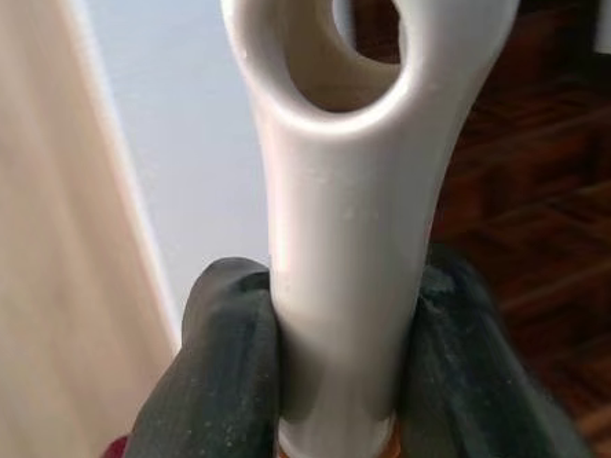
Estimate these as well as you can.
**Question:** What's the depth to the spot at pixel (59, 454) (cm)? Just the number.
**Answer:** 88.5

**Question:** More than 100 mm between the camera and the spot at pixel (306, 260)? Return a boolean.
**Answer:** False

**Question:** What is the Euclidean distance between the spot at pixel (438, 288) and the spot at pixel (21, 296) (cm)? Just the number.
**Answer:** 84.2

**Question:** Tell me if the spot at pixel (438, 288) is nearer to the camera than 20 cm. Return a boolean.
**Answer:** True

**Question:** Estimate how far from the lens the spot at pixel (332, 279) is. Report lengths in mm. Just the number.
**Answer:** 69

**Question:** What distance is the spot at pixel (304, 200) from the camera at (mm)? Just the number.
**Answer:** 66

